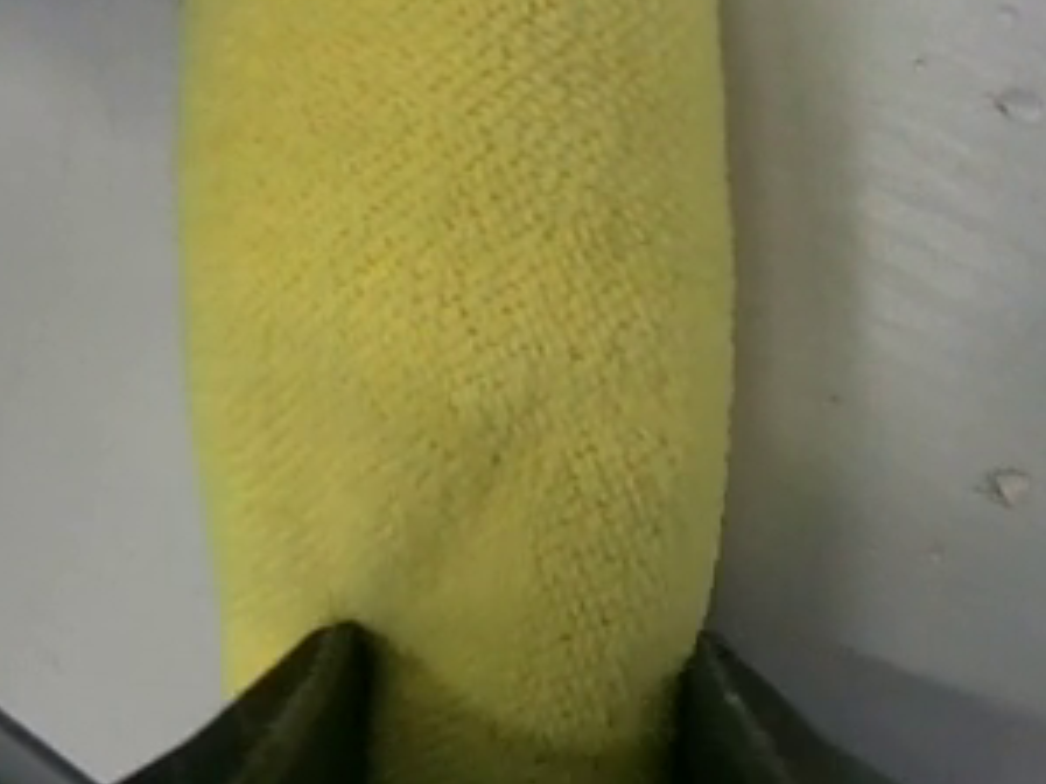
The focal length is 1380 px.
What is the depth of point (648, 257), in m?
0.129
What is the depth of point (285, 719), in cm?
11.3
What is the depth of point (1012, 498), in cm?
13.4
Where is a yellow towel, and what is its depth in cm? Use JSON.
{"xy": [456, 239], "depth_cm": 12.8}
